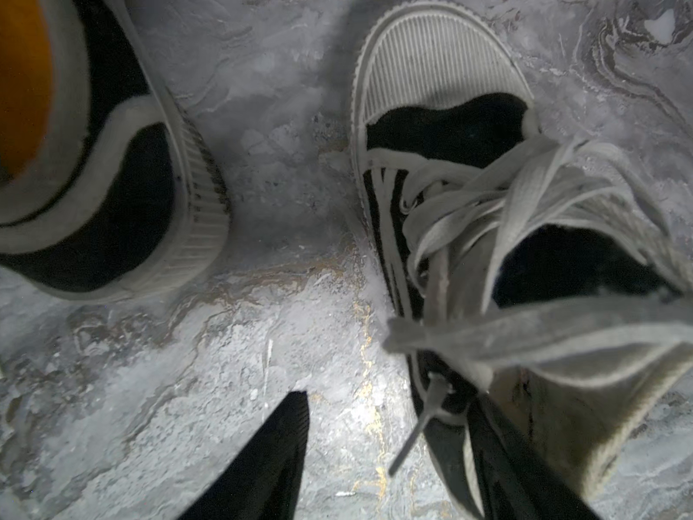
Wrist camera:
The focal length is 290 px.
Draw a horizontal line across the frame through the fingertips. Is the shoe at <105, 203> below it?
No.
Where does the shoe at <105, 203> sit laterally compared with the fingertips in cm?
About 8.7 centimetres left, I think.
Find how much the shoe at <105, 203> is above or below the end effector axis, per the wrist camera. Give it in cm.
5.9 centimetres up in the tool frame.
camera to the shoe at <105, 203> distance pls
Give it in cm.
8.9 centimetres, roughly.
